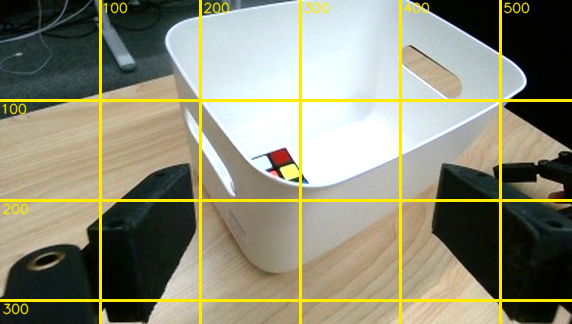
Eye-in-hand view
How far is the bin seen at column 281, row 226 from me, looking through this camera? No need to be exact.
By my estimate, the bin seen at column 281, row 226 is 19 cm from the camera.
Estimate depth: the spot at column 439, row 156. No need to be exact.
In this image, the depth of the spot at column 439, row 156 is roughly 24 cm.
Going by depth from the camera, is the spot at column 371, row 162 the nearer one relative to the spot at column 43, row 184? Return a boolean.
false
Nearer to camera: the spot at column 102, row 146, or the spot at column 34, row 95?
For the spot at column 102, row 146 versus the spot at column 34, row 95, closer to the camera is the spot at column 102, row 146.
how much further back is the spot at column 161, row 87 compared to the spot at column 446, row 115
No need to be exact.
The depth of the spot at column 161, row 87 exceeds that of the spot at column 446, row 115 by 8 cm.
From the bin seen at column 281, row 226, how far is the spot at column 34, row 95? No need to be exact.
The bin seen at column 281, row 226 and the spot at column 34, row 95 sit about 151 cm from each other.
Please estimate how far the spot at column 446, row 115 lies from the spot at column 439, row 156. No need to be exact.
The segment joining the spot at column 446, row 115 and the spot at column 439, row 156 has a length of 11 cm.
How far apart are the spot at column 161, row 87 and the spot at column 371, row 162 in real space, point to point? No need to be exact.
Taking depth into account, the spot at column 161, row 87 and the spot at column 371, row 162 are 29 cm apart.
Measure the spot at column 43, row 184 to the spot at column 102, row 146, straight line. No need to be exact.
From the spot at column 43, row 184 to the spot at column 102, row 146 it is 7 cm.
